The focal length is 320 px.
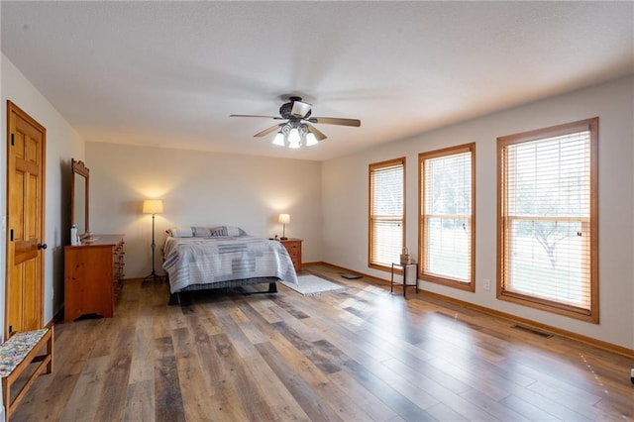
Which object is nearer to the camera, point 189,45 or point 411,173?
point 189,45

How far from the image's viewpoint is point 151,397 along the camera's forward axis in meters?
2.09

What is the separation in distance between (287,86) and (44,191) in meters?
2.61

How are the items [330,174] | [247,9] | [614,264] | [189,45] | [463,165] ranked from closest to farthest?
[247,9], [189,45], [614,264], [463,165], [330,174]

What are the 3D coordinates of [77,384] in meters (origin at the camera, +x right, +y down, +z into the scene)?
(-1.66, 1.20, 2.24)

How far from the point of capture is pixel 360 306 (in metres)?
4.14

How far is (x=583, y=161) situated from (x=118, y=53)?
4.08 metres

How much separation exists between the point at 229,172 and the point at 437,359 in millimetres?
5022

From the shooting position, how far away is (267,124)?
167 inches

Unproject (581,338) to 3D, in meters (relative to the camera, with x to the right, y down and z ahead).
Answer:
(2.48, 1.19, 3.01)

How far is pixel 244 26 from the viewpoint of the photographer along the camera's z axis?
2.00 meters

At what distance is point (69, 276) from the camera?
3.58 meters

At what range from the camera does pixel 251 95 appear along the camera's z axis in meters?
3.17

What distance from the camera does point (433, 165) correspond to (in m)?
4.65

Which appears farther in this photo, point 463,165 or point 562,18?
point 463,165

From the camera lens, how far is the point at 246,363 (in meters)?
2.58

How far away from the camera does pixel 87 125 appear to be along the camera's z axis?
169 inches

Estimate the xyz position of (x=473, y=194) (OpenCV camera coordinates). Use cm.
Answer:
(196, -21, 405)

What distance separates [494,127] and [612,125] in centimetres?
111

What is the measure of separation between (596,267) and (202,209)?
5726mm

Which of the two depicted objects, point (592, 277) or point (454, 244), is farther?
point (454, 244)

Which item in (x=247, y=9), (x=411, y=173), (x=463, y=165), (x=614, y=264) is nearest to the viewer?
(x=247, y=9)

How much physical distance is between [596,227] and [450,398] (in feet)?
7.09
